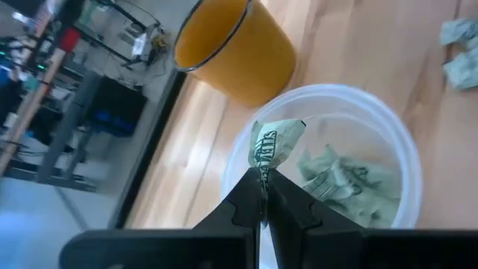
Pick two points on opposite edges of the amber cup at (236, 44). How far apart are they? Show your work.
Physical span ≈ 13.5 cm
Opposite edges: (188, 17), (291, 75)
Span in the image = √((291 − 188)² + (75 − 17)²) = 118 px
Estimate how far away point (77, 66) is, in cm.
254.5
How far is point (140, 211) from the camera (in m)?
0.367
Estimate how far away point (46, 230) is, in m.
3.122
